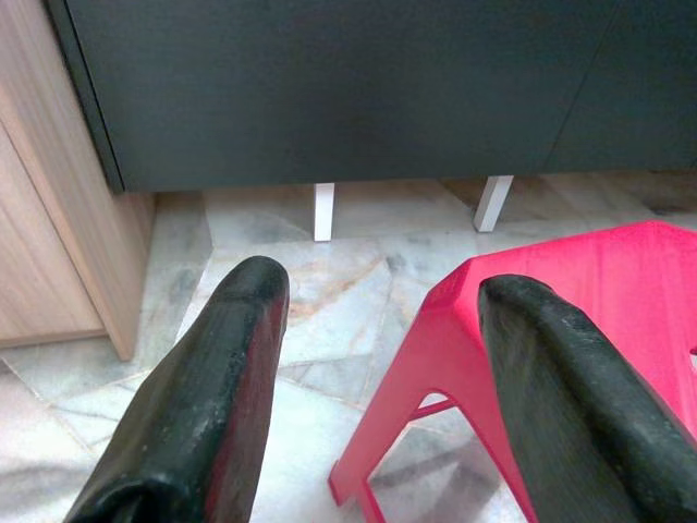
the spot at pixel x=391, y=323 vs the spot at pixel x=84, y=106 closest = spot at pixel x=84, y=106
est. distance the spot at pixel x=335, y=56 to the spot at pixel x=646, y=391 (centimeters) = 65.7
3D dist the spot at pixel x=391, y=323 to the spot at pixel x=24, y=98 (centimeters) = 63.7
depth at the spot at pixel x=335, y=56 (centimeters) = 63.8
distance camera to the spot at pixel x=646, y=391 (centimeters) = 6.2
the spot at pixel x=28, y=210 to the spot at pixel x=84, y=106 straight line (centimeters) = 17.9
